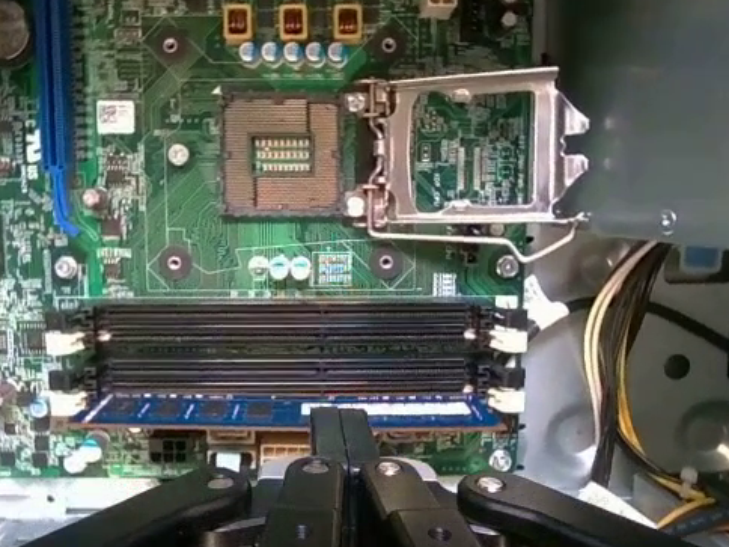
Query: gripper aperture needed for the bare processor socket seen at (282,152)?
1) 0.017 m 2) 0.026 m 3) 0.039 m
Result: 3) 0.039 m
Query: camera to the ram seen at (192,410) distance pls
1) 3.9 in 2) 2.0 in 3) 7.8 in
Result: 3) 7.8 in
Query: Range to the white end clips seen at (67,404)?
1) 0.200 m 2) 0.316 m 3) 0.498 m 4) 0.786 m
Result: 1) 0.200 m
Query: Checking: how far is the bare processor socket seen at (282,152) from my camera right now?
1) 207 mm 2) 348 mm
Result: 1) 207 mm
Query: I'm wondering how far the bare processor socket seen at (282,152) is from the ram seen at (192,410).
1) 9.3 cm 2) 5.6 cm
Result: 1) 9.3 cm
